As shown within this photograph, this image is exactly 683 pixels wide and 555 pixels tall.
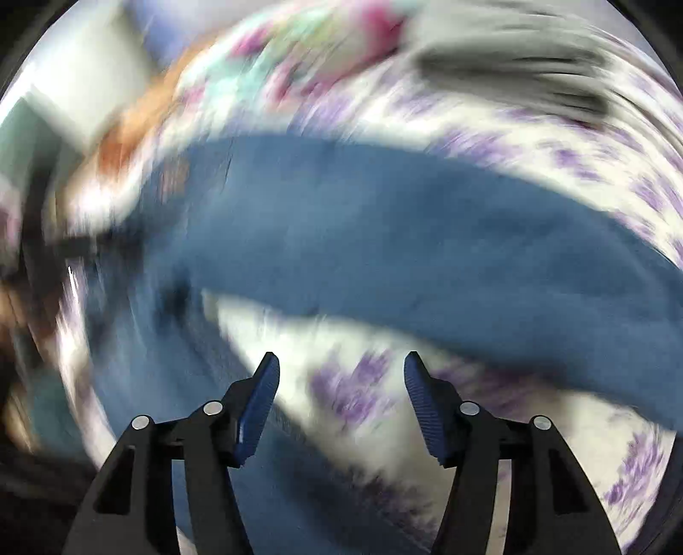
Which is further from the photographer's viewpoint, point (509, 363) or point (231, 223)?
point (231, 223)

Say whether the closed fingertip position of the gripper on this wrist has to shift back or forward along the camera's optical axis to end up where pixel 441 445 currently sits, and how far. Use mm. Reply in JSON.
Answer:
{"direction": "back", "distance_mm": 65}

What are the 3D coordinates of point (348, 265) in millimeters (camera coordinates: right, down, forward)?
(3, -14, 151)

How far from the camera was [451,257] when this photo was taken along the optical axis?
133 mm

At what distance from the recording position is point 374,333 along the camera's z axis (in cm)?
13.2

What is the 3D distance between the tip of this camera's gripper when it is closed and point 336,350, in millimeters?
9

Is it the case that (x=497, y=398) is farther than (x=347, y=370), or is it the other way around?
(x=347, y=370)

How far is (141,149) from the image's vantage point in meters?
0.382

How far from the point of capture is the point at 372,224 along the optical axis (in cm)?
15.6

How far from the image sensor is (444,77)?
6.39 inches

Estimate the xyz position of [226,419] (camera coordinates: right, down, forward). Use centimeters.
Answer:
(-3.8, 4.2, 7.1)

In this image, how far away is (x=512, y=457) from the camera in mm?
58

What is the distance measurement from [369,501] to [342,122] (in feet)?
0.890

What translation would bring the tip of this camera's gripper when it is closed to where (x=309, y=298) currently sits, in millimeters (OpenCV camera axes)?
(-21, -31, 22)

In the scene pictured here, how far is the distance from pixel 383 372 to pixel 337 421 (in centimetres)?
3.5

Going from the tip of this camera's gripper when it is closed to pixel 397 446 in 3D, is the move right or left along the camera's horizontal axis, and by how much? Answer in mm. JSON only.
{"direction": "right", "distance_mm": 25}

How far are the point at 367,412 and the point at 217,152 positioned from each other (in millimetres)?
298

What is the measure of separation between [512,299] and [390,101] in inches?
7.93

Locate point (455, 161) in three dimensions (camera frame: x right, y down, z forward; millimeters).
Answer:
(78, -88, 154)

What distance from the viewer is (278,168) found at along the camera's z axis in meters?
0.192

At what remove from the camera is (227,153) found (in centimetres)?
23.4

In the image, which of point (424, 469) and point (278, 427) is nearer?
point (424, 469)

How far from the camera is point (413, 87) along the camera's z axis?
0.644 ft

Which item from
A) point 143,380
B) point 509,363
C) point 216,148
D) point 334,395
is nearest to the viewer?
point 509,363

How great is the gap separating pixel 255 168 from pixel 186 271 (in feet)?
0.344

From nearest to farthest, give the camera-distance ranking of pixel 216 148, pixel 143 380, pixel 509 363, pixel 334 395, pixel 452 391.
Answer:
pixel 452 391, pixel 509 363, pixel 334 395, pixel 143 380, pixel 216 148

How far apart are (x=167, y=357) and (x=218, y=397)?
6.6 cm
